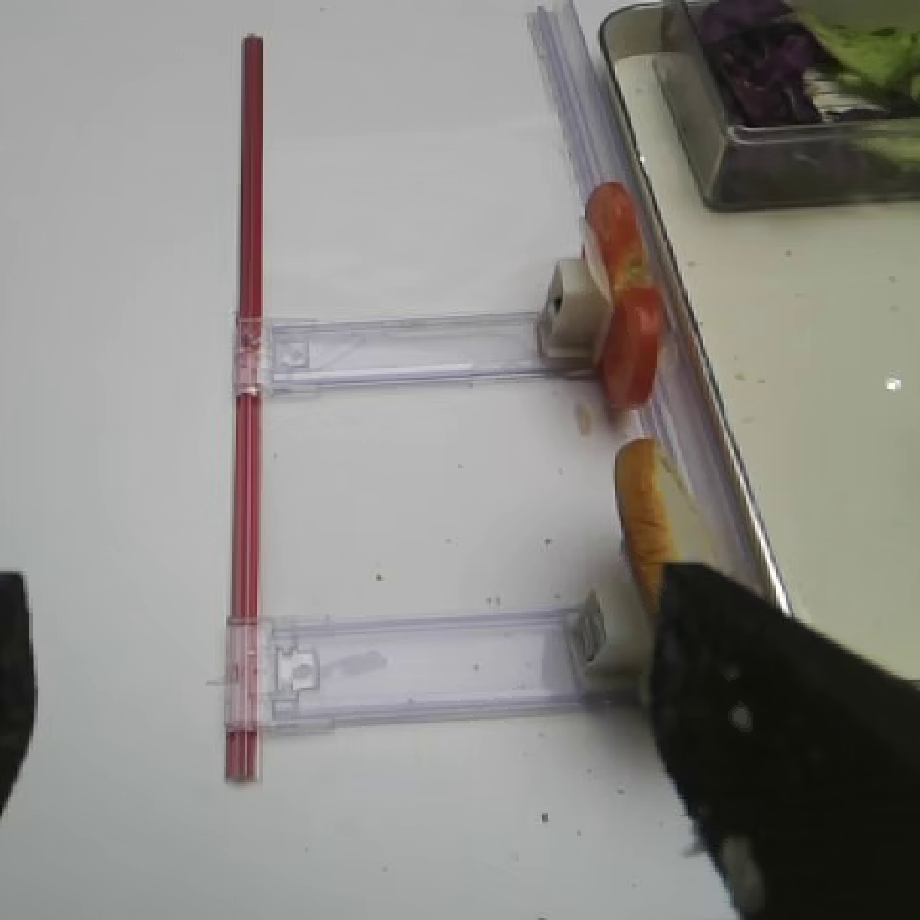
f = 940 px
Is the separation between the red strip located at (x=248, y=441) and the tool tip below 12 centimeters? No
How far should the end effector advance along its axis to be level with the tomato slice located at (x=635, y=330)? ~22.5 centimeters
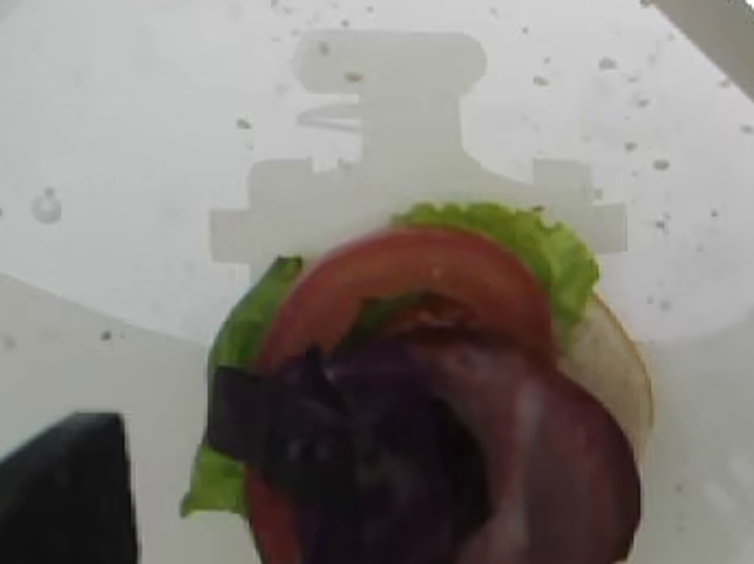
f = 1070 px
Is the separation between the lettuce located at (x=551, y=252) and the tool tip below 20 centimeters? Yes
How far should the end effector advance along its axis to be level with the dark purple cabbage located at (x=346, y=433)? ~5.3 centimeters
